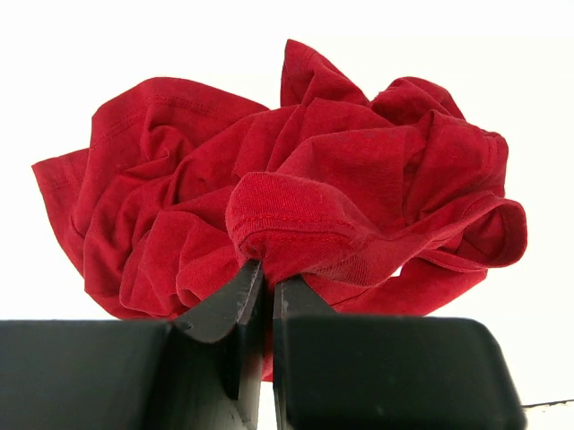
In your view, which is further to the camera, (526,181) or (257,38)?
(526,181)

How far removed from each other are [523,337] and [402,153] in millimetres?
243

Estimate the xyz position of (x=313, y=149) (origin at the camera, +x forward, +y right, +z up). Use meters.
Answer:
(0.219, 0.019, 0.045)

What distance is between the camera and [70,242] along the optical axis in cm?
27.9

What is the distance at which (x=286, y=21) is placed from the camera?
0.285 meters

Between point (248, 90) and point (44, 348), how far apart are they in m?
0.281

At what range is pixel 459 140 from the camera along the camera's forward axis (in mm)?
241

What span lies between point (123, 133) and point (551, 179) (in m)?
0.378

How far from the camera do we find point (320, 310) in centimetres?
8.2

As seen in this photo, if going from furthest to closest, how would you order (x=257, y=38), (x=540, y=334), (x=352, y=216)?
(x=540, y=334) → (x=257, y=38) → (x=352, y=216)

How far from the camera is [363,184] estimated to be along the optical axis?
0.762ft

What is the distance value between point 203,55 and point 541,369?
1.409 feet

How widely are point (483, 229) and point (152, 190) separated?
252 millimetres

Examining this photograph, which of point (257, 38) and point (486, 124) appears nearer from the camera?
point (257, 38)

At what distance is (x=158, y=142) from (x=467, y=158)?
228 mm

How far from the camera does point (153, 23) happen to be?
276 mm

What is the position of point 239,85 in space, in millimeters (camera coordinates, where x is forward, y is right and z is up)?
(287, -36, 111)

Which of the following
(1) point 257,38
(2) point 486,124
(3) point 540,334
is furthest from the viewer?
(3) point 540,334

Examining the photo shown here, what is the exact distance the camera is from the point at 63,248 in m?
0.282

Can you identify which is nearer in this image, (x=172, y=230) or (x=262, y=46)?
(x=172, y=230)

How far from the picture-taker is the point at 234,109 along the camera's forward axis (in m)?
0.284

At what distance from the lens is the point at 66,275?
29.1 cm

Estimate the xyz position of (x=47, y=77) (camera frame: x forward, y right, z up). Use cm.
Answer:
(27.3, -18.5, 11.3)
